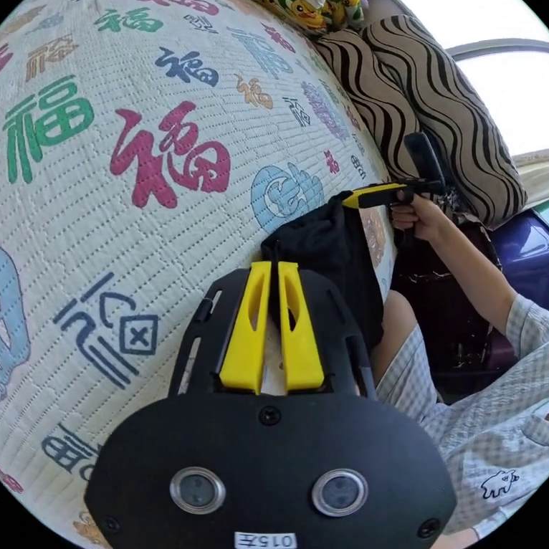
Question: Could you estimate how far the point at (x=179, y=306) is from the camera?
Answer: 0.16 m.

Question: Work out how far the point at (x=104, y=259) is from the camera's viewpoint.
Answer: 0.12 m.

Question: How far away does the point at (x=285, y=148) sit from the point where this was shot?
Answer: 0.27 m.

Question: which one is more distant the point at (x=156, y=153) or the point at (x=312, y=87)
Answer: The point at (x=312, y=87).

Question: What's the depth to the point at (x=129, y=144)?
Answer: 0.13 m.

Question: distance camera the point at (x=289, y=208)
Answer: 0.26 m.

